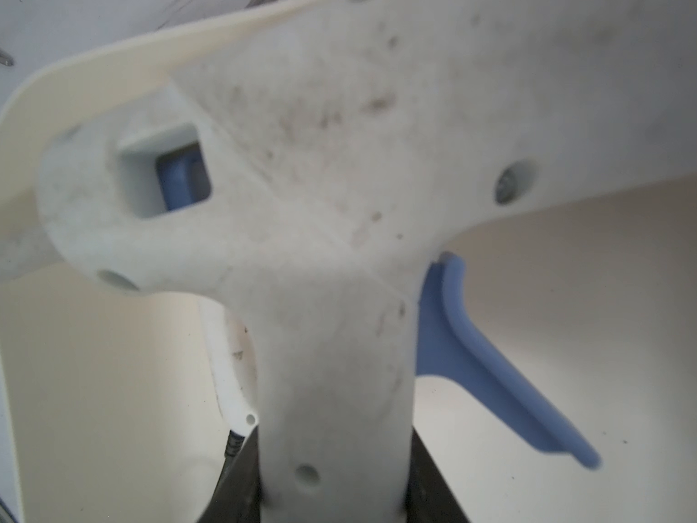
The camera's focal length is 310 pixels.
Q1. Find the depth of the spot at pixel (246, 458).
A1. around 3 inches

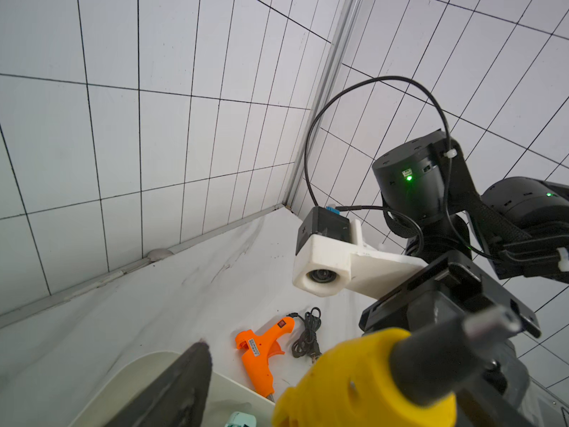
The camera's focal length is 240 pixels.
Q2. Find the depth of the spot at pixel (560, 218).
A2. around 6 inches

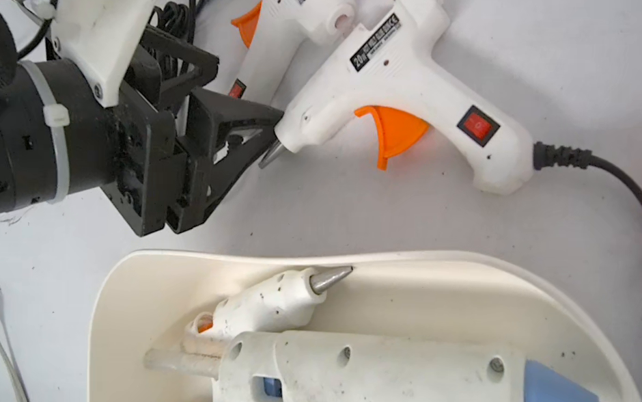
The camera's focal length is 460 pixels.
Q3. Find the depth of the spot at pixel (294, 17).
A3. around 10 inches

